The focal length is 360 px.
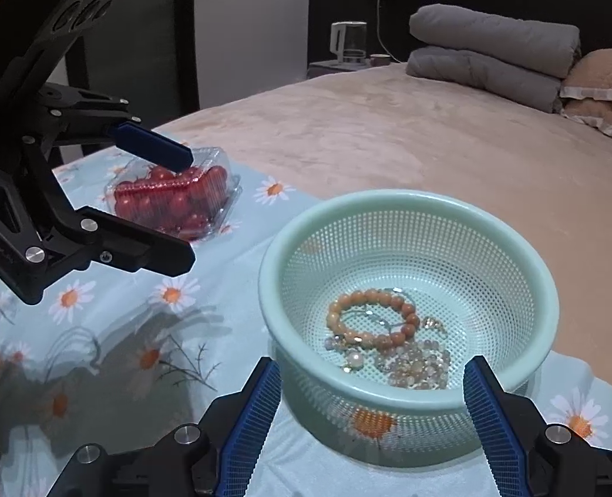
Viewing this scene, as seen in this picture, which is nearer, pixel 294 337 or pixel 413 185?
pixel 294 337

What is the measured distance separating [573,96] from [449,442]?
125.9cm

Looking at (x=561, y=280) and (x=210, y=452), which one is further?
(x=561, y=280)

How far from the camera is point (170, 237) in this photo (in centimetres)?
14.5

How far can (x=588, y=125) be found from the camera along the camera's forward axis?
90.2 cm

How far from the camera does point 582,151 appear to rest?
0.66 metres

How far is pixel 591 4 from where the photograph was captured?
876 millimetres

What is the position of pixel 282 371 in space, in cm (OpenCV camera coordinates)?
(-2.0, 9.2, 26.5)

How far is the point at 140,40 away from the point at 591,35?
2.05 metres

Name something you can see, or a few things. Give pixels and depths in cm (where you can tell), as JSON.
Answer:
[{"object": "pale pink bead bracelet", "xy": [421, 370]}, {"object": "orange bead bracelet", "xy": [345, 303]}, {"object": "mint green perforated basket", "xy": [539, 288], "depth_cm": 21.6}]

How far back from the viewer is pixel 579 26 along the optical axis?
0.96 meters

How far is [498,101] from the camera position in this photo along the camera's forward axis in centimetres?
98.8

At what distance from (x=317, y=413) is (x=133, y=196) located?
1.089 ft

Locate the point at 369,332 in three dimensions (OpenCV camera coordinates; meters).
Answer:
(0.050, 0.068, 0.284)

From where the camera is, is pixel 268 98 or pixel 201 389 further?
pixel 268 98

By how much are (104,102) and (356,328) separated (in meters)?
0.25

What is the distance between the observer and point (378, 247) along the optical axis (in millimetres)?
333

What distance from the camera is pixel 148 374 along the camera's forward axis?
0.26 metres
